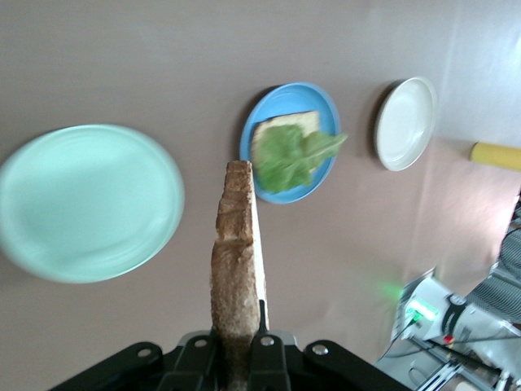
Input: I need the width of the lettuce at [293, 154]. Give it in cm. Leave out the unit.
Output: 10.3
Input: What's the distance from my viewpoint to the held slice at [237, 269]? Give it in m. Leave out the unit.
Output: 0.129
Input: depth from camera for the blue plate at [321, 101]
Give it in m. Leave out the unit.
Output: 0.532
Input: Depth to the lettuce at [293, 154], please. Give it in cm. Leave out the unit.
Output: 51.0
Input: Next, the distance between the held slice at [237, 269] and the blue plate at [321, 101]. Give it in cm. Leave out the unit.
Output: 46.0
